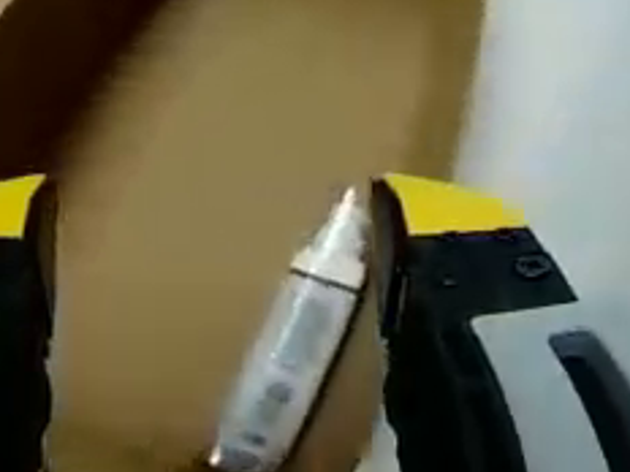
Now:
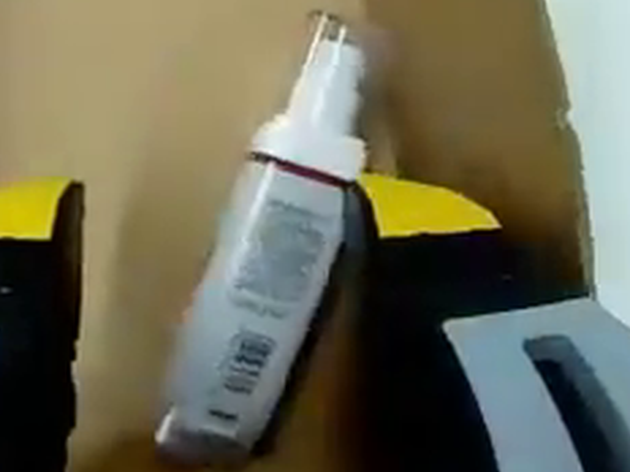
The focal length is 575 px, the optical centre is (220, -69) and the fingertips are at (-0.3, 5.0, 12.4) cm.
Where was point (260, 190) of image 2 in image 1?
[298, 293]
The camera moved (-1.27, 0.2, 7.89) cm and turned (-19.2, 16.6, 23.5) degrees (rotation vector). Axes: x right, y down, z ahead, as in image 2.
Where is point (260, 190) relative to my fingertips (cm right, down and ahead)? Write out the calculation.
In image 1: (298, 293)
Lens distortion: too large to triangulate
Depth by eye ≈ 12.3 cm
Right of the camera ≈ 0.9 cm
Down from the camera ≈ 6.0 cm
From the fingertips = (right, down, depth) - fingertips = (0.9, 6.0, 12.3) - (-0.3, 5.0, 12.4) = (1.2, 1.0, -0.1) cm
Between the fingers? yes
